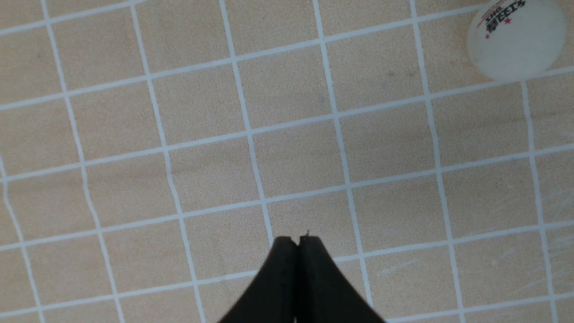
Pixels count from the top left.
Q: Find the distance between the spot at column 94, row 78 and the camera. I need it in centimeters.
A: Roughly 22.2 cm.
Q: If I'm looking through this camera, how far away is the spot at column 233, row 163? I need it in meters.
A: I'd estimate 0.222 m.
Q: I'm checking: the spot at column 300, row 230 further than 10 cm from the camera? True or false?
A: True
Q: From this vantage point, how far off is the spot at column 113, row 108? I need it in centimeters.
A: 22.3 cm.
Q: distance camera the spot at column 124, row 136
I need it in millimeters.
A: About 224 mm.
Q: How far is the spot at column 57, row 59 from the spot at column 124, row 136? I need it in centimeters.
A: Just about 5.5 cm.
